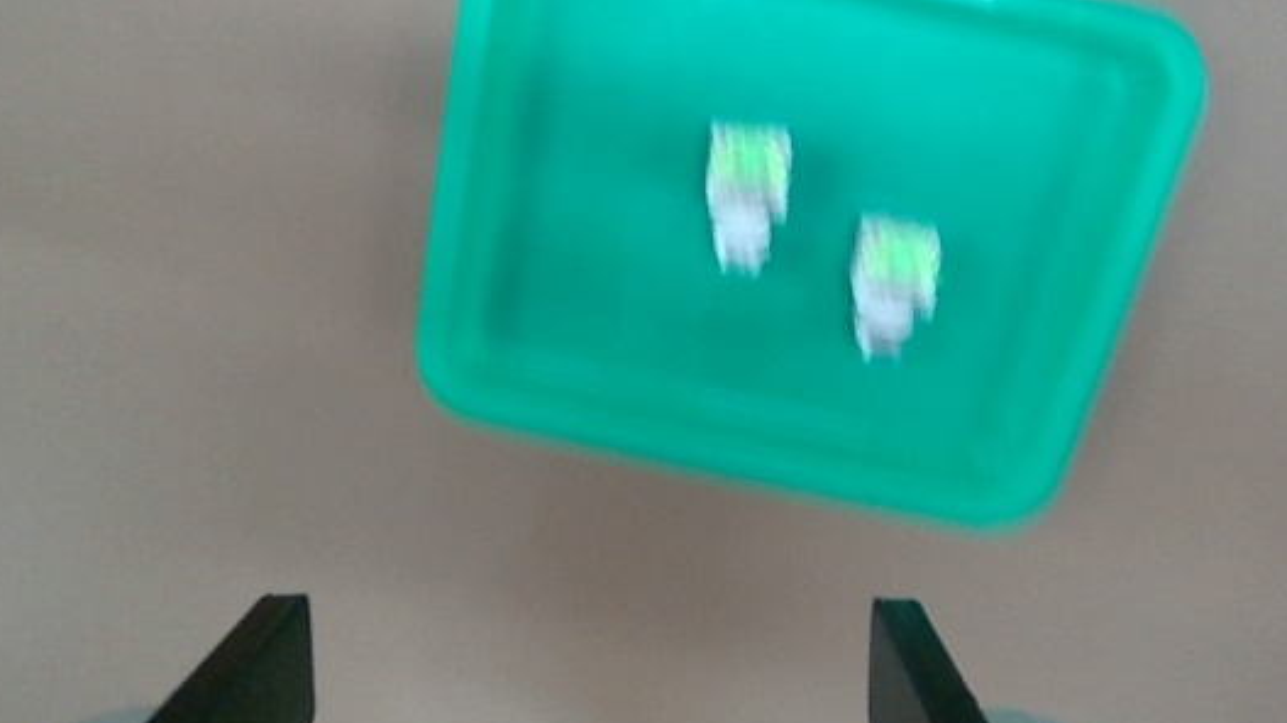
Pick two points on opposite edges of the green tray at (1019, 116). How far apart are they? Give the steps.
Physical size ~ 33.2 cm
Opposite edges: (445, 132), (1134, 285)
Size in pixels = sqrt((1134 - 445)**2 + (285 - 132)**2) = 706 px
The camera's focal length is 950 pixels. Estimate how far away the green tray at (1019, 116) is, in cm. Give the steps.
Depth = focal length * physical size / size in pixels = 950 * 33.2 / 706 = 44.7 cm
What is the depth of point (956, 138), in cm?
45.6
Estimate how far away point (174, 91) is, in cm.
47.2
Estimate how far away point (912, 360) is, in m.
0.493
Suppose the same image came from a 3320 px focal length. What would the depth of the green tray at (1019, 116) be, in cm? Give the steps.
Depth = focal length * physical size / size in pixels = 3320 * 33.2 / 706 = 156.1 cm
